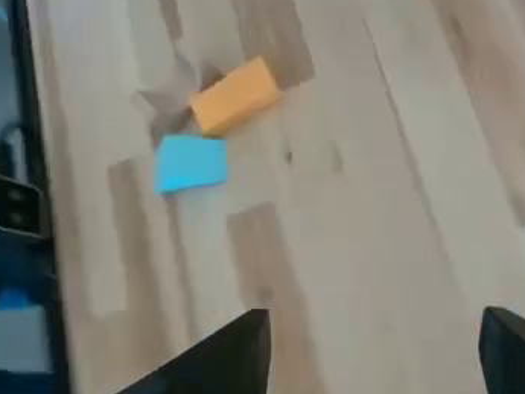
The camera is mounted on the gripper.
**how far forward must the claw go to be level with the blue block located at (x=190, y=163)
I need it in cm. Format: JSON**
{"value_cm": 23.9}

**Moving forward 10 cm along where it's aimed, does the hand stay short of the orange block located at (x=236, y=95)? Format: JSON**
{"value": true}

**Relative to the hand, does the blue block located at (x=190, y=163) fall on the left or right? Format: JSON**
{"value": "left"}

**Estimate the sideways and vertical offset of the orange block located at (x=236, y=95) from the gripper's line of sight. I need it in cm. Format: JSON Use signs: + is right and down.**
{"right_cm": -7.5, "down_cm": -3.5}

